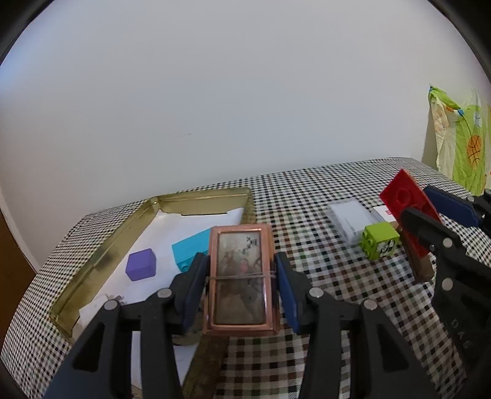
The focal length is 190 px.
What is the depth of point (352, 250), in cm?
20.2
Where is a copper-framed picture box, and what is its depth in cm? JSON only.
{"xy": [241, 276], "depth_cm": 10.0}
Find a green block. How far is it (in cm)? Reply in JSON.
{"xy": [380, 241], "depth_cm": 16.1}
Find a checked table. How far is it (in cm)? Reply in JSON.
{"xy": [307, 190], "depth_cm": 36.6}
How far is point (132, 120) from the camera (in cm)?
40.2
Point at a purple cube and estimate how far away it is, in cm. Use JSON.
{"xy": [141, 263], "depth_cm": 21.6}
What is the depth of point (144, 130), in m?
0.42
